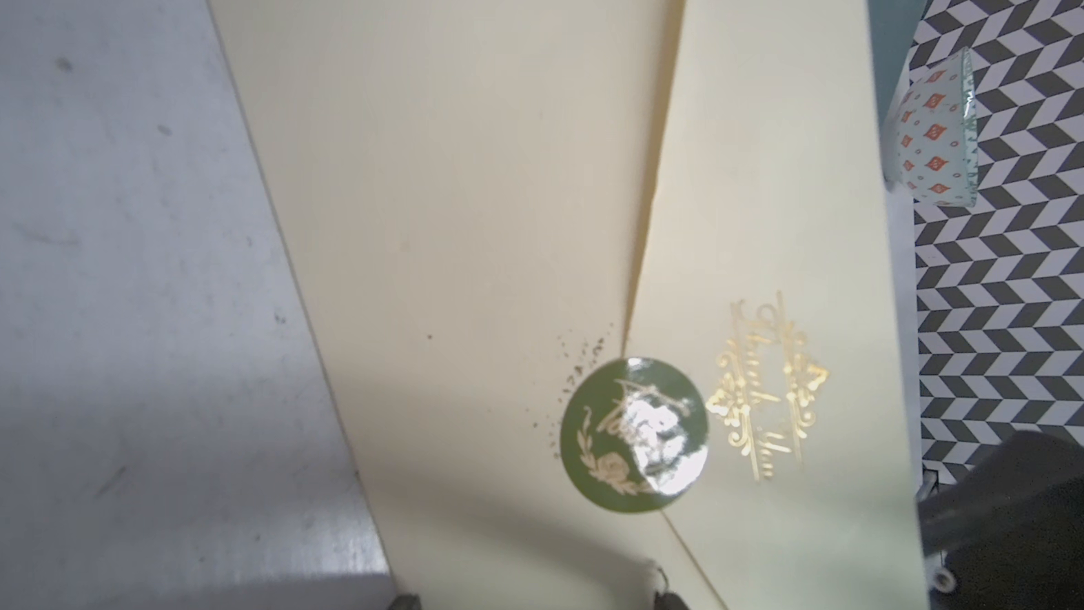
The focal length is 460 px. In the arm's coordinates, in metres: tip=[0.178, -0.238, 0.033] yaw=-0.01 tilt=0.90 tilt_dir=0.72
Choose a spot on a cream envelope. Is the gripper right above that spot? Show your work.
Cream envelope: at (453, 41)
Where the gripper would land: (504, 600)
Offset right in the picture ≈ -0.023 m
Offset up in the picture ≈ 0.100 m
Picture right, in the arm's axes = (cos(yaw), sin(yaw)) = (cos(-0.01), sin(-0.01)) = (1.000, -0.010)
Picture up, in the arm's axes = (-sin(yaw), cos(yaw)) = (0.010, 1.000)
Move = offset right × picture right + offset up × picture up = -0.023 × (1.000, -0.010) + 0.100 × (0.010, 1.000) = (-0.022, 0.100) m
Target = tip + move = (0.178, -0.238) + (-0.022, 0.100) = (0.156, -0.138) m
Length of the move = √((-0.022)² + 0.100²) = 0.102 m
Lined up (within 0.02 m)? 0.102 ≥ 0.02, so no
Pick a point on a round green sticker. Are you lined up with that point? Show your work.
Round green sticker: at (636, 418)
Where the gripper would land: (504, 600)
Offset right in the picture ≈ 0.015 m
Offset up in the picture ≈ 0.036 m
Picture right, in the arm's axes = (cos(yaw), sin(yaw)) = (cos(-0.01), sin(-0.01)) = (1.000, -0.010)
Picture up, in the arm's axes = (-sin(yaw), cos(yaw)) = (0.010, 1.000)
Move = offset right × picture right + offset up × picture up = 0.015 × (1.000, -0.010) + 0.036 × (0.010, 1.000) = (0.015, 0.036) m
Target = tip + move = (0.178, -0.238) + (0.015, 0.036) = (0.193, -0.202) m
Length of the move = √(0.015² + 0.036²) = 0.039 m
Lined up (within 0.02 m)? 0.039 ≥ 0.02, so no
